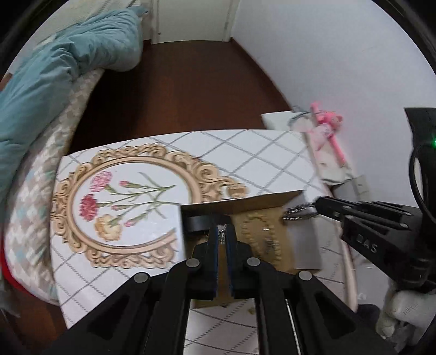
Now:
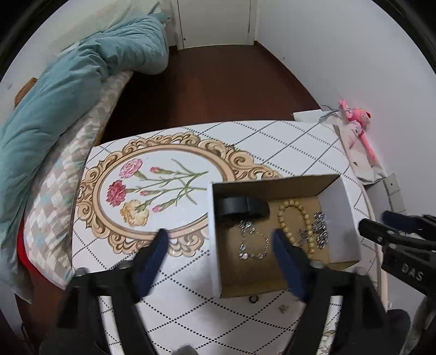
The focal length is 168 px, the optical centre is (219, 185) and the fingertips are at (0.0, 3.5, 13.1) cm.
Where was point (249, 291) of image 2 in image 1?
[217, 302]
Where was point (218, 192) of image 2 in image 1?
[186, 210]
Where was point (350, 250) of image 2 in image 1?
[313, 258]
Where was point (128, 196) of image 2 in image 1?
[100, 211]
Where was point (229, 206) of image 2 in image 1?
[195, 223]
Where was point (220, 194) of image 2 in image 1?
[188, 212]
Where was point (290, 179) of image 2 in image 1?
[253, 197]
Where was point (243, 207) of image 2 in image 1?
[209, 224]
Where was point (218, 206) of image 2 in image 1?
[186, 225]
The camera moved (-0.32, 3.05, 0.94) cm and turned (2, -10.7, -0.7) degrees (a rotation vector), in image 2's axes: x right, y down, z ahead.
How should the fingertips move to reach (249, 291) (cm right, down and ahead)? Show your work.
Match in image 1: (217, 302)
Lens distortion: too large to triangulate
Depth by eye ≈ 14.2 cm
Right of the camera ≈ 3.0 cm
Down from the camera ≈ 10.7 cm
Offset = (right, down, depth) - fingertips = (3.0, 10.7, 14.2) - (0.0, 3.5, 13.1) = (3.0, 7.2, 1.1) cm
If I closed now, would that point be between the fingertips? no
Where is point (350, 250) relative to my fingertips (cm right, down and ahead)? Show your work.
Match in image 1: (313, 258)
Lens distortion: noticeable, but triangulation still works here
Corrected for the turn = (313, 258) rotated by (-2, 10.7, 0.7) degrees = (361, 277)
Parallax in y = 277 - 250 = 27 px
Pixels from centre = 277 - 185 = 92 px
Depth = (focal length × move down - pixels from centre × move ahead) / parallax = (168 × 3.05 - 92 × 0.94) / 27 = (512.4 - 86.48) / 27 = 425.92 / 27 = 15.8 cm
Right of the camera ≈ 17.3 cm
Down from the camera ≈ 8.6 cm
Offset = (right, down, depth) - fingertips = (17.3, 8.6, 15.8) - (0.0, 3.5, 13.1) = (17.3, 5.1, 2.7) cm
If I closed now, would that point be between the fingertips? no
